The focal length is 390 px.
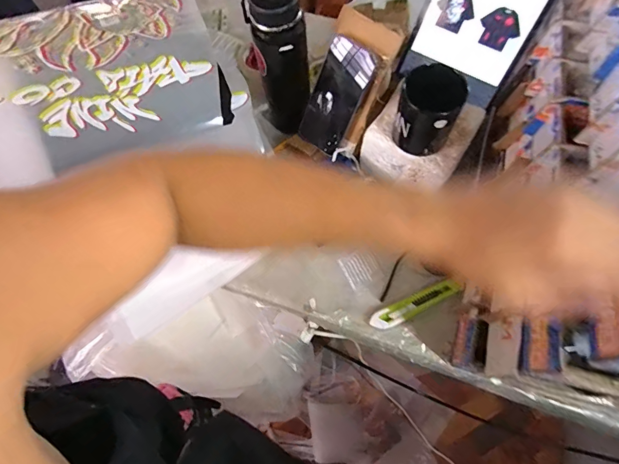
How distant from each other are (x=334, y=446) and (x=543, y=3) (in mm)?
1186

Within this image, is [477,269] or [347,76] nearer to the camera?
[477,269]

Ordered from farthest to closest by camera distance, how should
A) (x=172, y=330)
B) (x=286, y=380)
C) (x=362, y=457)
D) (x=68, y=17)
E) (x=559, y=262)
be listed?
(x=362, y=457)
(x=172, y=330)
(x=286, y=380)
(x=68, y=17)
(x=559, y=262)

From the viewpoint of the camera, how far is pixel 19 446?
0.167 m

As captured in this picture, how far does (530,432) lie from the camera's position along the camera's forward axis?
3.827 feet

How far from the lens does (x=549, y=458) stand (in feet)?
3.724

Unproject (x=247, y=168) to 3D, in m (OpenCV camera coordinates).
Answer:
(-0.045, -0.047, 0.283)

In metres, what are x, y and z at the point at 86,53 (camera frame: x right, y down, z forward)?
(-0.296, -0.238, 0.516)

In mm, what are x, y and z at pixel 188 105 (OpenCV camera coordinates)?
(-157, -163, 501)

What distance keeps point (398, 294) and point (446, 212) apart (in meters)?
0.384

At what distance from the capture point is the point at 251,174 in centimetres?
28.6

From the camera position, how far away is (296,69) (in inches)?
23.65

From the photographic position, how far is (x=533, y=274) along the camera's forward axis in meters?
0.252

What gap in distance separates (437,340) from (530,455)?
900 millimetres

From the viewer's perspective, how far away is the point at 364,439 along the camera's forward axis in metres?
1.178

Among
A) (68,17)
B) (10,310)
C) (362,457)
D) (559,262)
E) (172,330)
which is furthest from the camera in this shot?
(362,457)

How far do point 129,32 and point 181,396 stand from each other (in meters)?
0.561

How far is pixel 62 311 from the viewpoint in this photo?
0.188 meters

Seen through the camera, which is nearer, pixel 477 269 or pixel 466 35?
pixel 477 269

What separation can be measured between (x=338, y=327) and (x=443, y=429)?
866 millimetres

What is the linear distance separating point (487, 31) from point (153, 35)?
47.6 cm

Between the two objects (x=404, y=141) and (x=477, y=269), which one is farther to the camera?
(x=404, y=141)

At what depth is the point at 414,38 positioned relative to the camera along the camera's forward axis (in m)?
0.607
